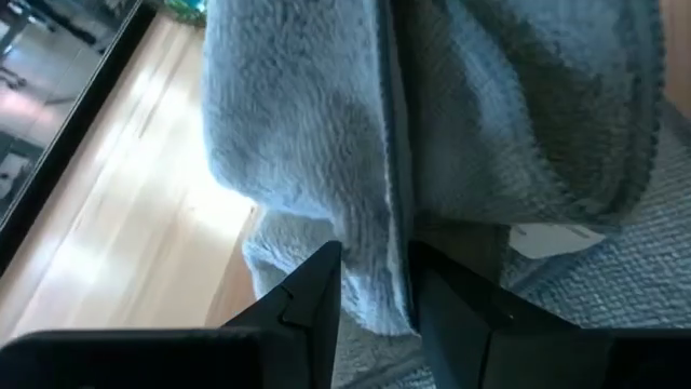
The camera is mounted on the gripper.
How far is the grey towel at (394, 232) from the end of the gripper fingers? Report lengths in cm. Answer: 1.7 cm.
